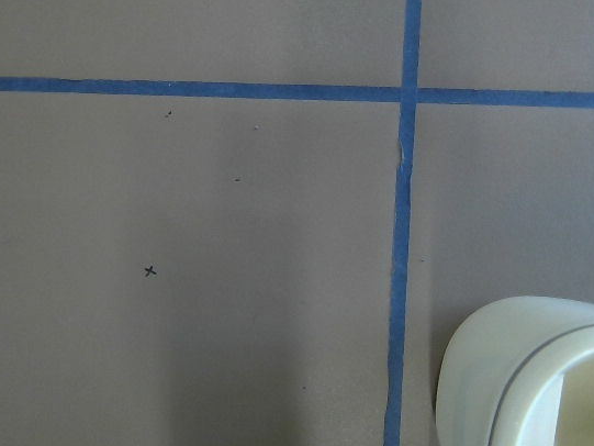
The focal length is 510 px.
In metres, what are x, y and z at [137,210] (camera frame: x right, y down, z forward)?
(-0.110, -0.009, 0.348)

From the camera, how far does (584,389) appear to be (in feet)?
1.058

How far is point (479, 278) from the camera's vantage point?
335 millimetres

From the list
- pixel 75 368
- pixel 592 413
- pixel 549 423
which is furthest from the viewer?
pixel 75 368

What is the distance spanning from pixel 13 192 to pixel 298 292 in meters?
0.211

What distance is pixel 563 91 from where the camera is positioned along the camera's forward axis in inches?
13.05

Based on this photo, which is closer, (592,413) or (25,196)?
(592,413)

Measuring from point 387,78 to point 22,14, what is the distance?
0.259 meters

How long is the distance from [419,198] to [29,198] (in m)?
0.269

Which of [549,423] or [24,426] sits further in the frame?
[24,426]

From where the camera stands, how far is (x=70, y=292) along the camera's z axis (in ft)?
1.151

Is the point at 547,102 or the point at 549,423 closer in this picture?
the point at 549,423

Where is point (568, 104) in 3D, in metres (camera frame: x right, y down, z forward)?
(0.176, -0.077, 0.331)

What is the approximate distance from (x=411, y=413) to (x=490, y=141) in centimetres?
18.7

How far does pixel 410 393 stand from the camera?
13.28 inches

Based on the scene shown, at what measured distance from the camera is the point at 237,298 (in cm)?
34.4

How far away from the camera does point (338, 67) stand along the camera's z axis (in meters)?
0.340

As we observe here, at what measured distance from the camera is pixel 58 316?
13.84 inches

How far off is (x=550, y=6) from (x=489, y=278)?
0.601ft

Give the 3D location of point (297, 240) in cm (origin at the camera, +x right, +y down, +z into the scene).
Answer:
(0.0, 1.1, 34.2)

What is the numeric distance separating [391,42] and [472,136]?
83 mm

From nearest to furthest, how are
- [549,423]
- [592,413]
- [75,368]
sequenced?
[549,423] → [592,413] → [75,368]

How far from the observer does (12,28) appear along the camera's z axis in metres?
0.353
